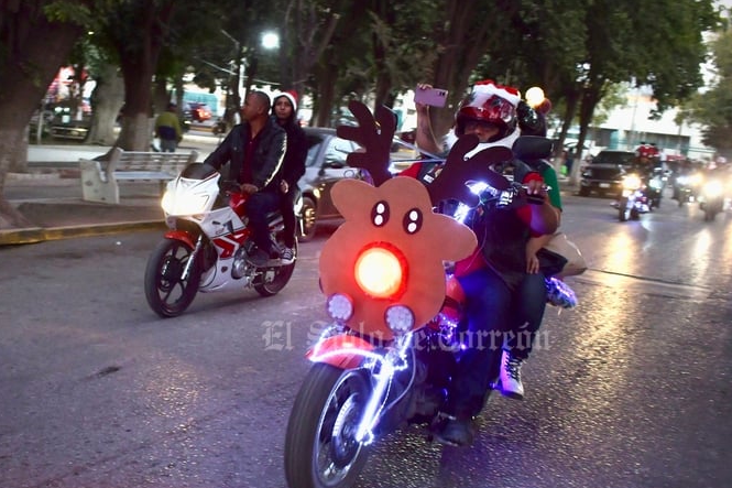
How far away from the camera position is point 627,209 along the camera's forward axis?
800 inches

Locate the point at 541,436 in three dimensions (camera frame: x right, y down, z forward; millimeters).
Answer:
(978, 1077, 4982)

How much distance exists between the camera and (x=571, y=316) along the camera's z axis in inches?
334

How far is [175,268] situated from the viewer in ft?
22.9

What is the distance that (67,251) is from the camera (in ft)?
32.7

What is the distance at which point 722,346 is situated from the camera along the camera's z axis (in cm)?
781

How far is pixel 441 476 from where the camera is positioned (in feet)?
13.9

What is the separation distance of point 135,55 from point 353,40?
7.06 metres

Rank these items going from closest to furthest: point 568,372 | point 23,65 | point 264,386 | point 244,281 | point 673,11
point 264,386 < point 568,372 < point 244,281 < point 23,65 < point 673,11

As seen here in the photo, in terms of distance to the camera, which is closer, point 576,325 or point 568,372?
point 568,372

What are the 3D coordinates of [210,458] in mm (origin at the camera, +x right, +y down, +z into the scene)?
(-737, 1020, 4177)

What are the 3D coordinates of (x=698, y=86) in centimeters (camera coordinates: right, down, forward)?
(1402, -663, 3826)

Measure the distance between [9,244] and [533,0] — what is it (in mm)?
18238

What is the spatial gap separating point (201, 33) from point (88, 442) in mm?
20016

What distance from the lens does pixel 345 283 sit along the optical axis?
3658 mm

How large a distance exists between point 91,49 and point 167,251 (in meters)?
34.1

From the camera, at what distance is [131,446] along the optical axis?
13.9 ft

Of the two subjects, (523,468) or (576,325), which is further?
(576,325)

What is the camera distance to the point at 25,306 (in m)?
7.00

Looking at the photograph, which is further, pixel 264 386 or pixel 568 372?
pixel 568 372

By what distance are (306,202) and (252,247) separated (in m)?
4.92

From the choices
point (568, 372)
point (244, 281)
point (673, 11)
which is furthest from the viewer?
point (673, 11)

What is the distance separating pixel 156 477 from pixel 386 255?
4.78 feet
